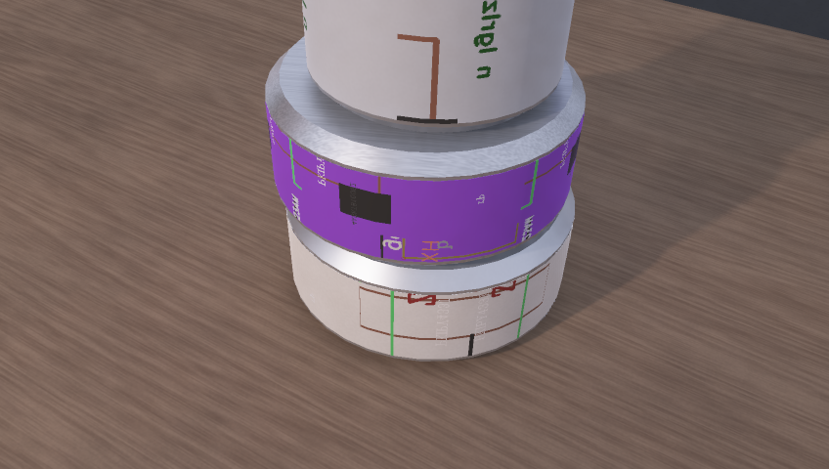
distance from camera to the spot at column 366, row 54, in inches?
6.6
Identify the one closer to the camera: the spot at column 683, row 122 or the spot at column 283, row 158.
spot at column 283, row 158
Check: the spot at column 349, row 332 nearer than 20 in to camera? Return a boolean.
true
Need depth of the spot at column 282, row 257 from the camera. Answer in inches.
9.9
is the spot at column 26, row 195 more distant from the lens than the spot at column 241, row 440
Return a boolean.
true
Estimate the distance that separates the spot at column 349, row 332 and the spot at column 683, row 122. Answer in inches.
7.1
